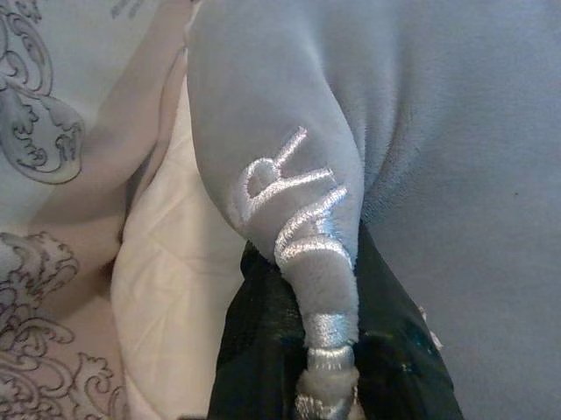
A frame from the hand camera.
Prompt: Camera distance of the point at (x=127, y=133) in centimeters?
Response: approx. 39.9 centimetres

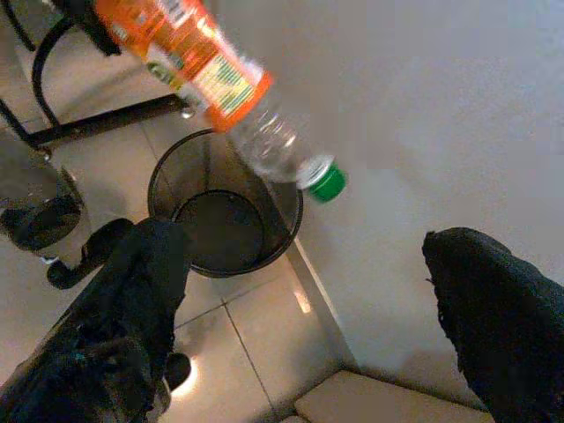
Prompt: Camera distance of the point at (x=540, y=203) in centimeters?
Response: approx. 27.2 centimetres

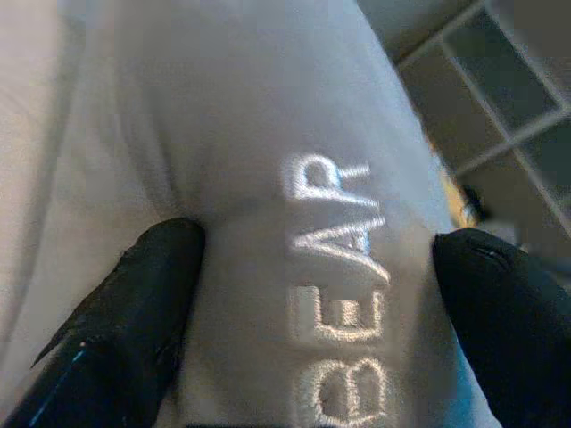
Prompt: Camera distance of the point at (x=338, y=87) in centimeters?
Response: approx. 10.9 centimetres

